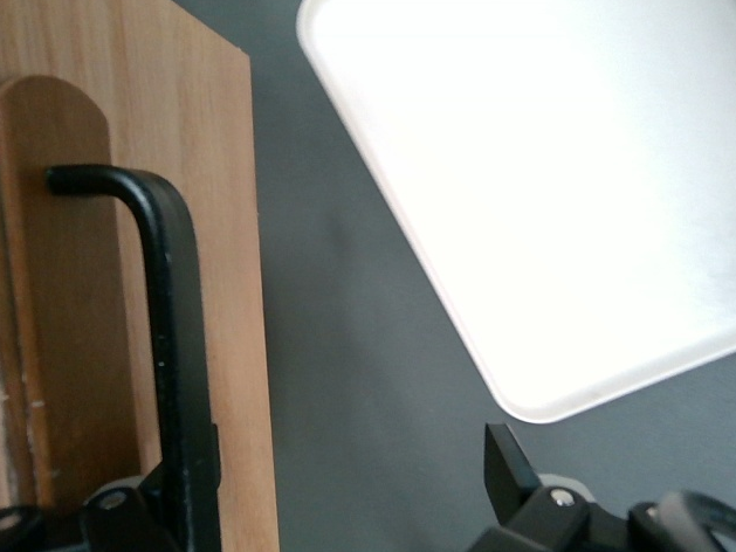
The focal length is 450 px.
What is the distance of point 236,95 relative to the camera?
204 mm

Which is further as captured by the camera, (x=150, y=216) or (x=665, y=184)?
(x=665, y=184)

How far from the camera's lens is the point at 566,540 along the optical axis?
8.1 cm

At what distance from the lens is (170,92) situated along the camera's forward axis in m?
0.16

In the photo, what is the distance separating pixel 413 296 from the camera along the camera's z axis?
0.38 meters

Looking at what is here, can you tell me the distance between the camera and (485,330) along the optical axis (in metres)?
0.36

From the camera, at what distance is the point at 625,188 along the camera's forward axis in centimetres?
32.1

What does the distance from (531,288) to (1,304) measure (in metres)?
0.32

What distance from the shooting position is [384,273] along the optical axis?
379mm

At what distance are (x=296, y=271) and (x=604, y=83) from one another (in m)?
0.28

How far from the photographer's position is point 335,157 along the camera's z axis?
0.38 m

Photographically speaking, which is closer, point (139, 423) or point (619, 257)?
point (139, 423)

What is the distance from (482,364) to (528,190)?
0.467 ft

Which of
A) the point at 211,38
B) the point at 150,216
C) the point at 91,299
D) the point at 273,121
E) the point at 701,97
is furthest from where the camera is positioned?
the point at 273,121

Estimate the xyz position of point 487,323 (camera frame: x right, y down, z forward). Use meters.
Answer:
(0.095, 0.038, 0.359)

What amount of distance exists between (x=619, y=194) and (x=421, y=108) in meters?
0.16

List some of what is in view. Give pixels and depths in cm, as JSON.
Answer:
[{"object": "black handle", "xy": [171, 349], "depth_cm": 10.0}]

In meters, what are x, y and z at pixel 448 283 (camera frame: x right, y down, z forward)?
(0.065, 0.006, 0.363)
